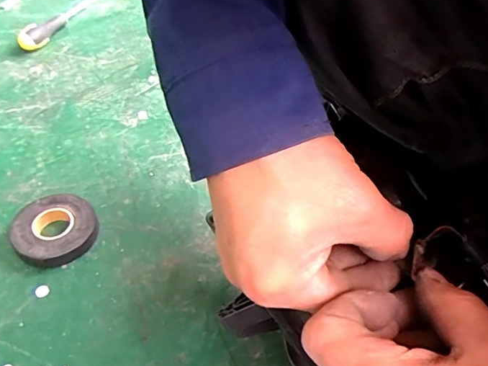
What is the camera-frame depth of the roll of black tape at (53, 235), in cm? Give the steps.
Edges: (8, 232), (98, 232)
Real size parallel to the image plane ≈ 9.9 cm
Apparent size = 98 - 8 = 90 px
Focal length ≈ 450 px
Depth = focal length * real size / apparent size = 450 * 9.9 / 90 = 49.5 cm
